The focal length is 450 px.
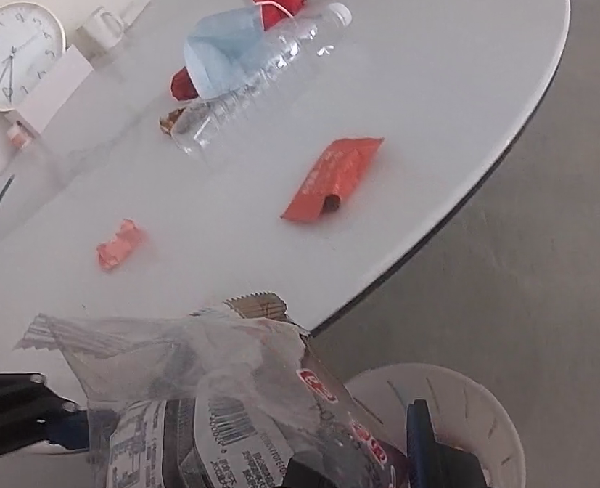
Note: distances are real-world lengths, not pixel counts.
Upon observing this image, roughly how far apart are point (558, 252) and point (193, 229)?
0.925m

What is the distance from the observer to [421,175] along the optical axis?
312 mm

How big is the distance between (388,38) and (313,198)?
23.2 centimetres

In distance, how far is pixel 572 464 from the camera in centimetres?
70.8

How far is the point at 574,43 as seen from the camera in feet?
4.375

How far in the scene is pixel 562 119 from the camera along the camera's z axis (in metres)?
1.168

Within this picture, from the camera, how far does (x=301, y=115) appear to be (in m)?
0.414

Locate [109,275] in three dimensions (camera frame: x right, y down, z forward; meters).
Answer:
(-0.189, 0.026, 0.414)

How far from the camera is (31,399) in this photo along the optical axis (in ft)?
0.601

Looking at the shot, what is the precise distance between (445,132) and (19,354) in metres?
0.497

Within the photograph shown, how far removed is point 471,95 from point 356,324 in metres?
0.830

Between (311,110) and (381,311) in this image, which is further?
(381,311)

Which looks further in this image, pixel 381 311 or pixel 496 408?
pixel 381 311

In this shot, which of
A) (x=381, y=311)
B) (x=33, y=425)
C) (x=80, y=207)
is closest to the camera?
(x=33, y=425)

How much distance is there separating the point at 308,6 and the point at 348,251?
1.416ft

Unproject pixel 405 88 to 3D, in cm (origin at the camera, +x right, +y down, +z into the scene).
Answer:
(8.9, -14.0, 37.4)

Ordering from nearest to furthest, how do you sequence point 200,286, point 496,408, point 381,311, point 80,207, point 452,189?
point 452,189
point 200,286
point 496,408
point 80,207
point 381,311

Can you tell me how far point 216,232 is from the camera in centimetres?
37.3

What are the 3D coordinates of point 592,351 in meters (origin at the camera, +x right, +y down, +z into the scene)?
(0.639, 0.224, 0.811)

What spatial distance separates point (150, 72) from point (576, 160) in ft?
3.585

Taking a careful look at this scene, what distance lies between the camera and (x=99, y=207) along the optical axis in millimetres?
496

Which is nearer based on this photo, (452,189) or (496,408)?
(452,189)

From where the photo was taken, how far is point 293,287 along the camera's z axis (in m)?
0.306
